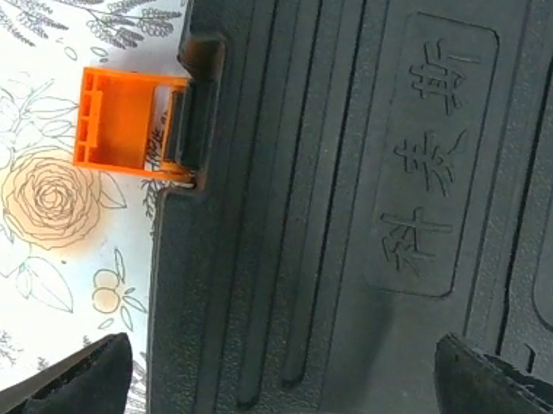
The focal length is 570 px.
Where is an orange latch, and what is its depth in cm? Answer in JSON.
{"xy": [118, 99], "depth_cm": 20.8}
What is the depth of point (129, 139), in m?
0.210
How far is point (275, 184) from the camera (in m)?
0.159
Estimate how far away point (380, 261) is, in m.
0.166
